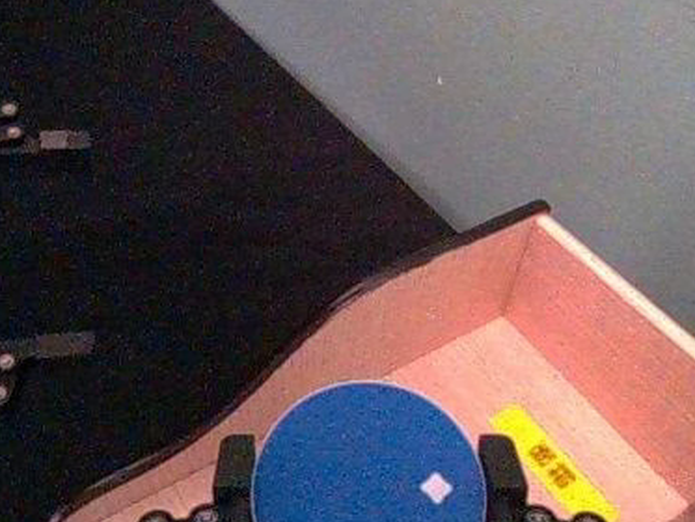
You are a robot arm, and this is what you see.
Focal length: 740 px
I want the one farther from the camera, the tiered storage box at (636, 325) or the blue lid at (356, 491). tiered storage box
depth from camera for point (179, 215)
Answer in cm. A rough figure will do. 44
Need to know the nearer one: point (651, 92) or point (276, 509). point (276, 509)
